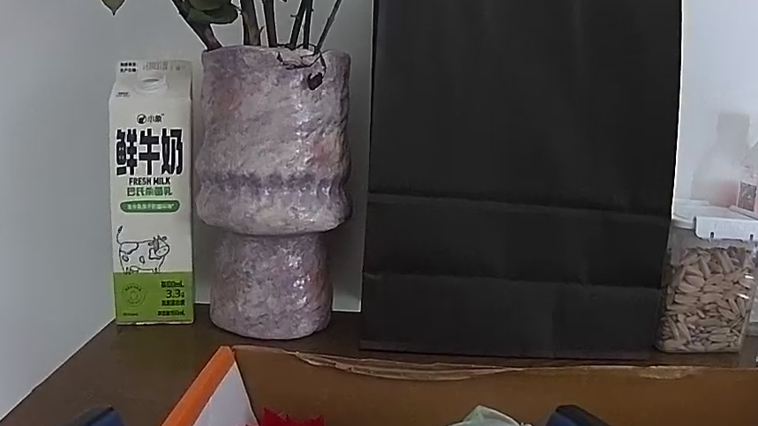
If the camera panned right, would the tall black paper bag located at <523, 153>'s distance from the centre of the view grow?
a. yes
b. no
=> b. no
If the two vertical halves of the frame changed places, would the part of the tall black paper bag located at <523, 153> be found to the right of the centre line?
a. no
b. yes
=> a. no
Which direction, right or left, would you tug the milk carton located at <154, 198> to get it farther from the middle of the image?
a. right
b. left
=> b. left
